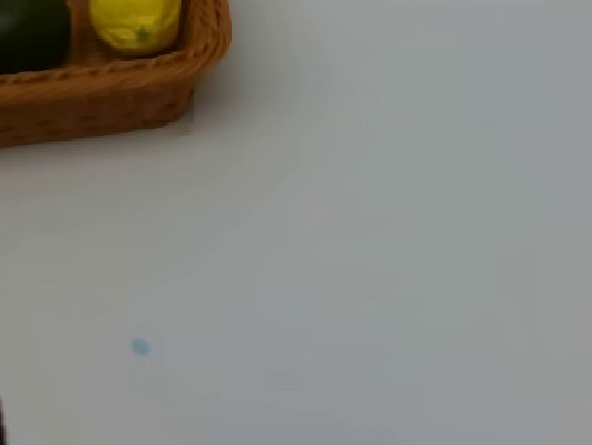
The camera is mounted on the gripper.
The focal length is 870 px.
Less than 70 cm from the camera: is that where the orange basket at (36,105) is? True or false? True
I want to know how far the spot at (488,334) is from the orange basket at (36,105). 28.2 cm
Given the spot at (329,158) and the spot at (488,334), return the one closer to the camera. The spot at (488,334)
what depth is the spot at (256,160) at 53.8 cm
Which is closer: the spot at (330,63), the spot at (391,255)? The spot at (391,255)
